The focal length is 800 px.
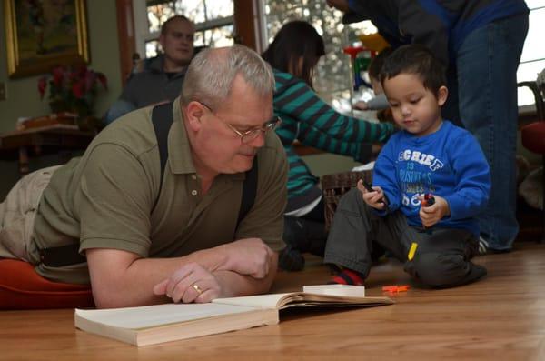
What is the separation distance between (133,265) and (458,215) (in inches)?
33.0

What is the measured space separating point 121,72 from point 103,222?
404cm

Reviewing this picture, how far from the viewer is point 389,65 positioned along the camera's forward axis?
2.24m

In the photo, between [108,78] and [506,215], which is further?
[108,78]

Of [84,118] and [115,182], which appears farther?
[84,118]

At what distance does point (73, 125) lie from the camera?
532 centimetres

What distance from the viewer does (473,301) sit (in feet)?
5.50

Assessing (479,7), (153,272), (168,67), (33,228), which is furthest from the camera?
(168,67)

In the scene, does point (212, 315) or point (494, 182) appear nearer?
point (212, 315)

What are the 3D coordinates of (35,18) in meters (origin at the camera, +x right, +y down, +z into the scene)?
(-1.75, -1.19, 5.92)

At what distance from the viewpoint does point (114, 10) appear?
18.5 ft

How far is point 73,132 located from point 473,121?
10.2ft

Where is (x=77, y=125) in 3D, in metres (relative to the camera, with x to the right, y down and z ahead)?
(-1.30, -0.36, 5.34)

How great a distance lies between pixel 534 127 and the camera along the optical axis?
141 inches

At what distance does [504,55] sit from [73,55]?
12.0 ft

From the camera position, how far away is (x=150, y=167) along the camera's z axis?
1771mm

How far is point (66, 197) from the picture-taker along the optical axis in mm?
1928

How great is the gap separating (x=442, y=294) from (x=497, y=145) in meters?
1.22

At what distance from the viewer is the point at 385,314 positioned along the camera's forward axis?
1.53 m

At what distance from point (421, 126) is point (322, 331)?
39.5 inches

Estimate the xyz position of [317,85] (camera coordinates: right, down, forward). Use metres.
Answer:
(0.28, -0.59, 4.93)

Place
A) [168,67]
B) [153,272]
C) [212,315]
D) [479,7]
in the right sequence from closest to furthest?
[212,315] → [153,272] → [479,7] → [168,67]

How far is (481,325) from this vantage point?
51.6 inches
